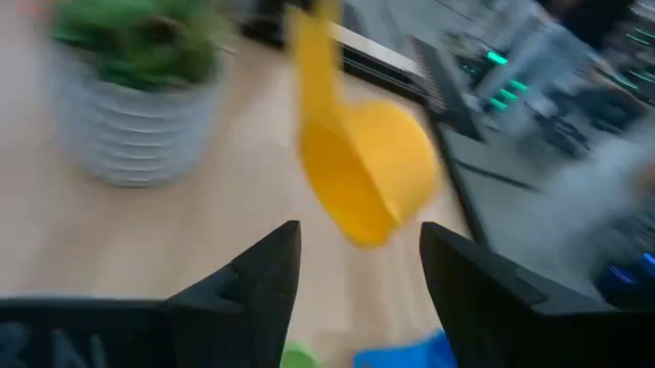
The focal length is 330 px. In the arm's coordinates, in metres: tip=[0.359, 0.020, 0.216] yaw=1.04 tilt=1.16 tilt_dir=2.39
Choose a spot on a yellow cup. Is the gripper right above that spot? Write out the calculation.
Yellow cup: at (369, 175)
Going straight down, the gripper lands: below the picture
Error right in the picture: about 0.017 m
Error up in the picture: about 0.052 m
Picture right, in the arm's axes = (cos(yaw), sin(yaw)) = (cos(1.04), sin(1.04)) = (0.506, 0.862)
Picture up, in the arm's axes = (-sin(yaw), cos(yaw)) = (-0.862, 0.506)
Move = error right * picture right + error up * picture up = 0.017 * (0.506, 0.862) + 0.052 * (-0.862, 0.506) = (-0.036, 0.041) m
Target = tip + move = (0.359, 0.020) + (-0.036, 0.041) = (0.323, 0.061) m
Distance to move = sqrt((-0.036)^2 + 0.041^2) = 0.055 m
Lined up (within 0.02 m)? 0.055 >= 0.02, so no
